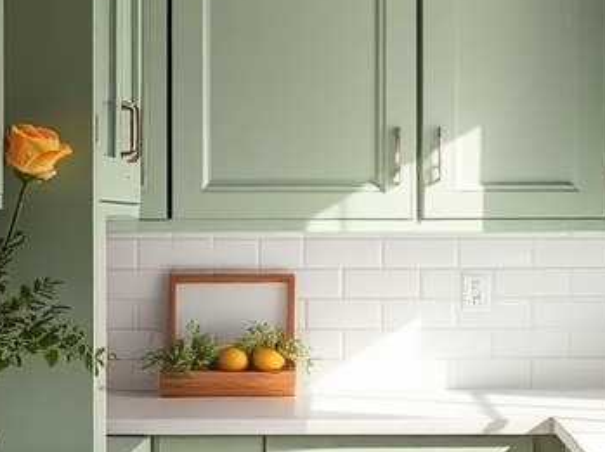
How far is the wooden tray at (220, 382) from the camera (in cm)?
441.8
